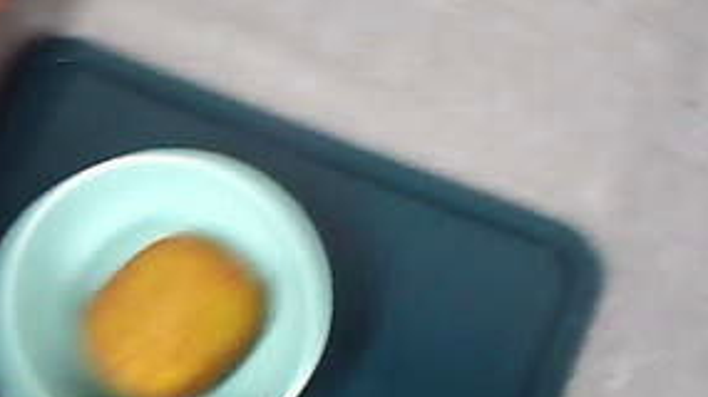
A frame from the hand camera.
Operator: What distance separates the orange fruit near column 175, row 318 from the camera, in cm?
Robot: 41.4 cm
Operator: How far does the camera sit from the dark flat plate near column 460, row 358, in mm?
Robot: 452 mm
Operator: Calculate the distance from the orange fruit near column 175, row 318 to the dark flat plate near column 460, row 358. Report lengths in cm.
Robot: 12.0 cm
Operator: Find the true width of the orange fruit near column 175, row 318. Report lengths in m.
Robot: 0.072 m
